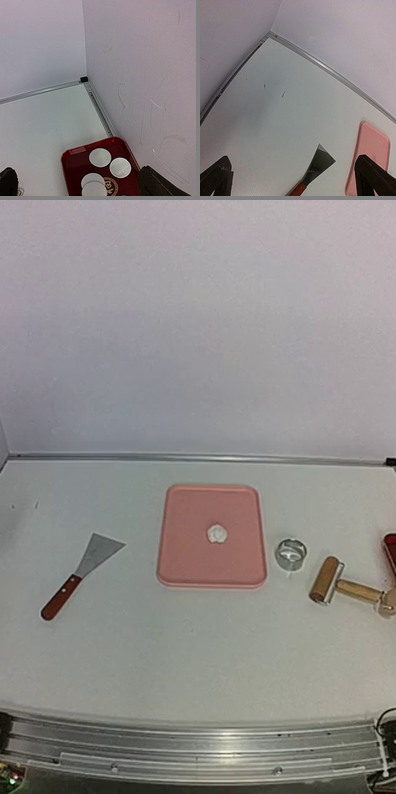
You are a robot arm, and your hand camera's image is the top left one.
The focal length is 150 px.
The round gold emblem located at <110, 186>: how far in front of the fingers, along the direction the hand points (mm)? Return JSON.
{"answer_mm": 114}
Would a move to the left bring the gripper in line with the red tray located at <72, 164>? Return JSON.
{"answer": true}
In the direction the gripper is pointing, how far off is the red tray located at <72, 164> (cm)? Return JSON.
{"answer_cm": 17.6}
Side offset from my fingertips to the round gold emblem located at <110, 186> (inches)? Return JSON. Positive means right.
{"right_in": 2.7}
